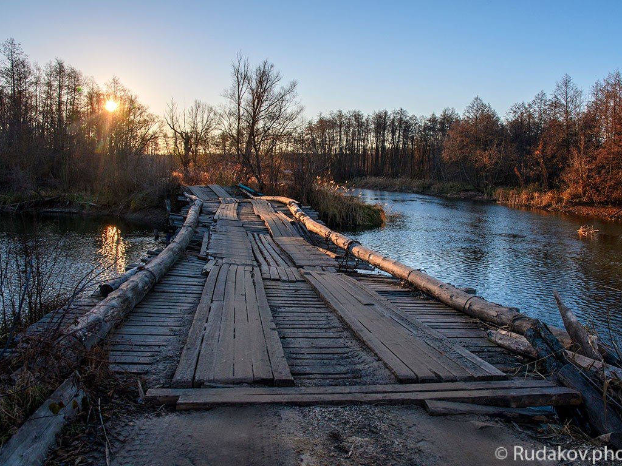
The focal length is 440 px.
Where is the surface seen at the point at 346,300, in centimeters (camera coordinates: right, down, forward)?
(44, 84, 547)

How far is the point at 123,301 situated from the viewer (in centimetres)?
459

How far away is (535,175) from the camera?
37248mm

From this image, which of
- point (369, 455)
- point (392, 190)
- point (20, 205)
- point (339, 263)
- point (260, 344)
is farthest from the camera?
point (392, 190)

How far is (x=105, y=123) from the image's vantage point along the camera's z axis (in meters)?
29.1

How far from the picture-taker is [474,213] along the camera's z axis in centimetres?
2668

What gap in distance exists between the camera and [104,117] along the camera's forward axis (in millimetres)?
29560

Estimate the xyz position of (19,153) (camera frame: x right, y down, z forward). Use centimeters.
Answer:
(-1629, -443, 2488)

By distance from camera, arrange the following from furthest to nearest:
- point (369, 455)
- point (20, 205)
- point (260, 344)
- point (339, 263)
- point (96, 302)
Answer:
point (20, 205)
point (339, 263)
point (96, 302)
point (260, 344)
point (369, 455)

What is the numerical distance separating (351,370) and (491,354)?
1.51 meters

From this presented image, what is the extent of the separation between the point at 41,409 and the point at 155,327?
6.60ft

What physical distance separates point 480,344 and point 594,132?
35.3 m

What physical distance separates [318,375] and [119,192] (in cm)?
2296

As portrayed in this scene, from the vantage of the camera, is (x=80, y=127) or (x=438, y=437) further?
(x=80, y=127)

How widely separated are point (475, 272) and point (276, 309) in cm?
803

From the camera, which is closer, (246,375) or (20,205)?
(246,375)

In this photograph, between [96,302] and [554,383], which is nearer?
[554,383]

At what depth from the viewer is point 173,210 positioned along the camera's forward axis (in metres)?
21.0

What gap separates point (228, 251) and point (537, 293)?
691 cm

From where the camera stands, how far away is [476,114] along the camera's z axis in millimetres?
45089

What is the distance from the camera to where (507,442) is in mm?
2748

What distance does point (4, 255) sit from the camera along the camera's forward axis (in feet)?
36.9

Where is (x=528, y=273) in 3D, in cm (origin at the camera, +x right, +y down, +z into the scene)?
(582, 110, 1174)
